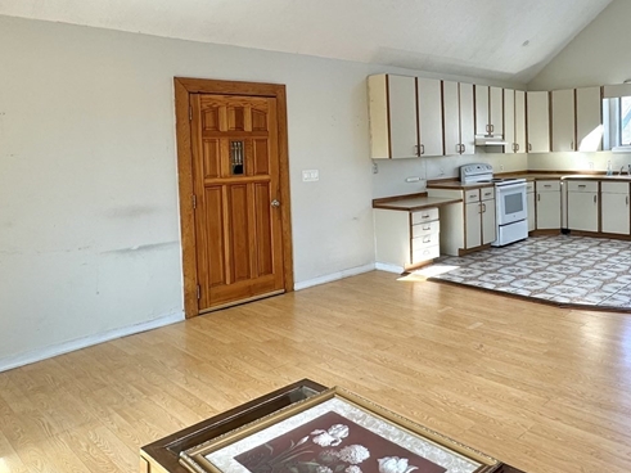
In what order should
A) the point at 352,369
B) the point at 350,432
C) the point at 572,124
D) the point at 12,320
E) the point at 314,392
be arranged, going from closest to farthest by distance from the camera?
the point at 350,432, the point at 314,392, the point at 352,369, the point at 12,320, the point at 572,124

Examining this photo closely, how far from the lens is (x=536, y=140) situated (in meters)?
7.20

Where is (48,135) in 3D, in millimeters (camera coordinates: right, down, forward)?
(-1799, -748, 3792)

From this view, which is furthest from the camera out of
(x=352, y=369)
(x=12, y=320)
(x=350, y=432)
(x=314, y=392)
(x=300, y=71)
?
(x=300, y=71)

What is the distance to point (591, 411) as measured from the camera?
247 cm

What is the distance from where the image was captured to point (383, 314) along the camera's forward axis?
14.0 ft

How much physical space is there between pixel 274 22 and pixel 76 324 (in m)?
2.84

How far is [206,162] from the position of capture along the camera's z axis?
4539 mm

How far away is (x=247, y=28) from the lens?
4338mm

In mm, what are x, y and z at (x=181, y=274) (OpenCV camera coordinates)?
(-1051, 267, 4545)

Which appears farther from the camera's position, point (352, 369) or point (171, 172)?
point (171, 172)

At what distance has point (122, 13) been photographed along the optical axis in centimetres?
381

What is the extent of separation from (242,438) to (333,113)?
408 cm

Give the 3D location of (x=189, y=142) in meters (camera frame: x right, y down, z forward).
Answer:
(-1.01, -0.84, 4.40)

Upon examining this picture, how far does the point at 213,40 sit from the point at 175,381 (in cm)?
274

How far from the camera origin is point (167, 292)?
14.8 ft

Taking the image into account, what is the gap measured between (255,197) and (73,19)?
201 cm

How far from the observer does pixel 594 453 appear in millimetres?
2164

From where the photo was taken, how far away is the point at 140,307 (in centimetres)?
438

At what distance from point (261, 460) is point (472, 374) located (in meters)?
1.81

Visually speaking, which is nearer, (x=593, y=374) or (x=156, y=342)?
(x=593, y=374)

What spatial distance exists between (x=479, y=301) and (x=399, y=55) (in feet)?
9.81
